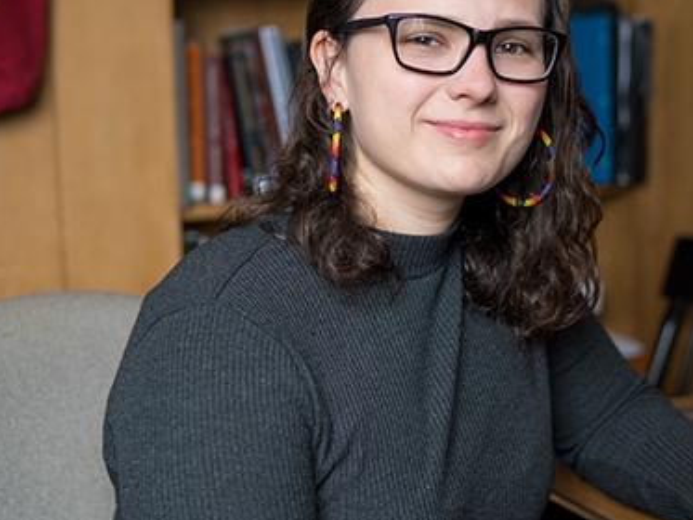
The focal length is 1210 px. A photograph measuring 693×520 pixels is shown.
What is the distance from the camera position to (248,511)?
894 millimetres

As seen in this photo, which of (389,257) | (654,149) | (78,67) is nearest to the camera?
(389,257)

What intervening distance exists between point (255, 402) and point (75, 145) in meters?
1.40

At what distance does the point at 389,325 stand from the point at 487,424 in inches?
5.8

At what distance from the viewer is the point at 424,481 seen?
1024 millimetres

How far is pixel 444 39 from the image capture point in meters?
1.05

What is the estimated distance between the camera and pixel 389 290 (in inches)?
42.6

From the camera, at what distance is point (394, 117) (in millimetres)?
1051

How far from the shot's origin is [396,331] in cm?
107

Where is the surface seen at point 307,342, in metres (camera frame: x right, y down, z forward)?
(-0.03, 0.07, 1.00)

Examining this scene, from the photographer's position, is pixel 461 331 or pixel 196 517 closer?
pixel 196 517

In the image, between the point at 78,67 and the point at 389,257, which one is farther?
the point at 78,67

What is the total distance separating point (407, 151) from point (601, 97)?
5.37 feet

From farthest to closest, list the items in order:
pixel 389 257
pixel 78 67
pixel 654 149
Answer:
pixel 654 149 > pixel 78 67 > pixel 389 257

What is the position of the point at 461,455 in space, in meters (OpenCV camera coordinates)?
(0.10, 0.18, 1.08)

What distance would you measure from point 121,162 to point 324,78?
1165 millimetres

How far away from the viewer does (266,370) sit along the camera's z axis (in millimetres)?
941

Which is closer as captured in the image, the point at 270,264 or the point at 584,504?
the point at 270,264

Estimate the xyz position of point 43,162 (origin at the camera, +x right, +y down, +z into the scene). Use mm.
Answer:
(-533, -172, 2214)

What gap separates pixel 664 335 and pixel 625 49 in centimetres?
66

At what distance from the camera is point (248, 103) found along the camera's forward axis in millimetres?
2398

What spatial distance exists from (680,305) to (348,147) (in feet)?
4.57

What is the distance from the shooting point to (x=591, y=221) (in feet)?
4.26
